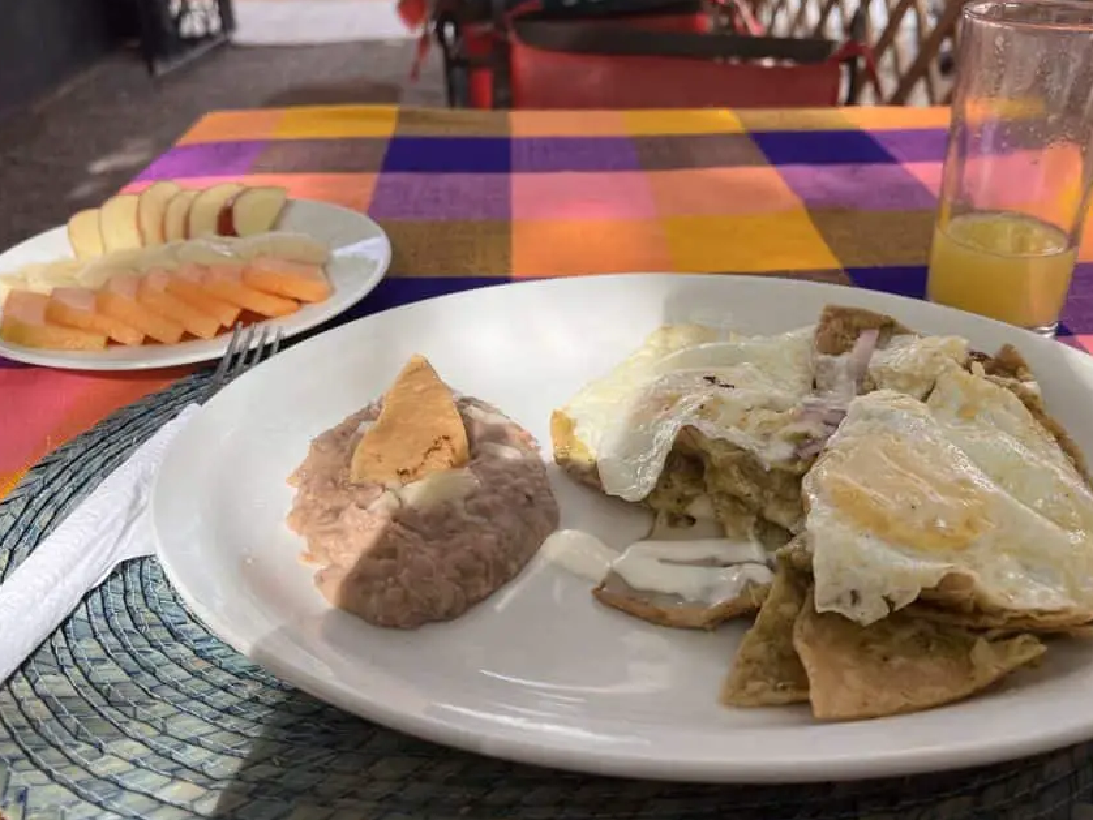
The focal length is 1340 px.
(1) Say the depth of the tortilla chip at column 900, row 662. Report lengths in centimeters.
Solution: It's about 34.4 centimeters away.
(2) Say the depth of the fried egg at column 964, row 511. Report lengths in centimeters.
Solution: It's about 35.7 centimeters away.
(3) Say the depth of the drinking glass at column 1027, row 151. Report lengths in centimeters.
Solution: It's about 53.5 centimeters away.
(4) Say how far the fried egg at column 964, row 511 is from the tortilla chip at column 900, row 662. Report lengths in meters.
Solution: Straight line: 0.044 meters.
